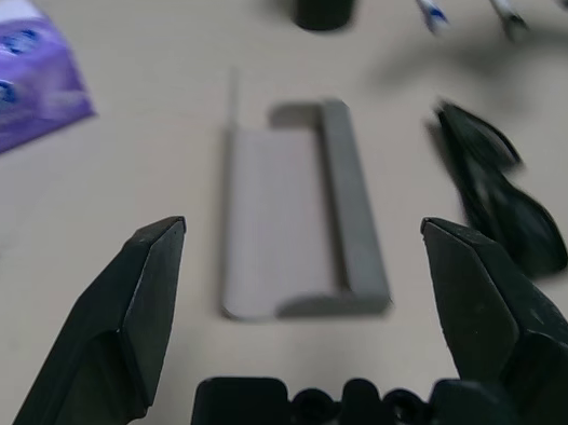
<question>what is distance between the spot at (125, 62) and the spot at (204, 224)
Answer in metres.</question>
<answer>Roughly 0.208 metres.</answer>
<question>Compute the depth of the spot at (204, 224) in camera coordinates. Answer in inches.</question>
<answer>Roughly 10.2 inches.</answer>
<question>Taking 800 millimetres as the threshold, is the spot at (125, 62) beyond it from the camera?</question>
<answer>No.</answer>
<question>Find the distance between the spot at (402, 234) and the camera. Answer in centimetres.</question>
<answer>Roughly 25.3 centimetres.</answer>
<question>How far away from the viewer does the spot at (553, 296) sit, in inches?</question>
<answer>Roughly 8.9 inches.</answer>
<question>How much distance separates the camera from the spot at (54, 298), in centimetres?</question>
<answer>Roughly 22.8 centimetres.</answer>
